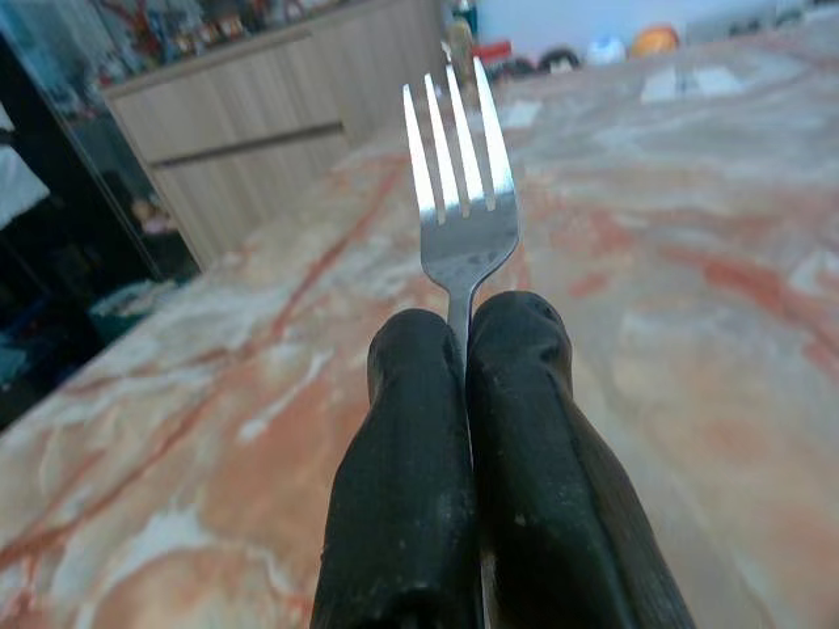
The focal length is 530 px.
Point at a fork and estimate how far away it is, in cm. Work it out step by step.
Location: (464, 245)
Endpoints: (421, 224), (517, 213)
Size in pixels = √((517 − 421)² + (224 − 213)²) = 97 px
Actual size ≈ 2.4 cm
Depth = focal length × actual size / size in pixels = 530 × 2.4 / 97 = 13.1 cm
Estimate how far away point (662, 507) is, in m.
0.187
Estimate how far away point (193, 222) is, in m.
1.245
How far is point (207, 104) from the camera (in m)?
1.020
